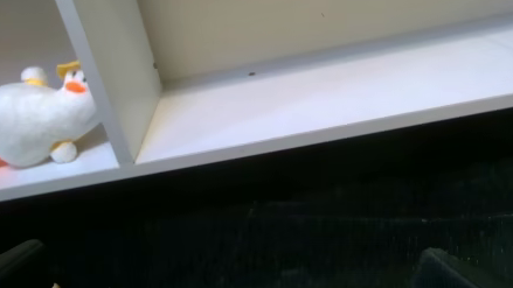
Suppose the image is cut in two down the middle and only the left piece is saved. Is the white duck plush in the saved piece?
[a] no [b] yes
=> [b]
To keep clear of the white duck plush, should the operator jog the gripper to the left or right, as seen in the camera image?
[a] right [b] left
=> [a]
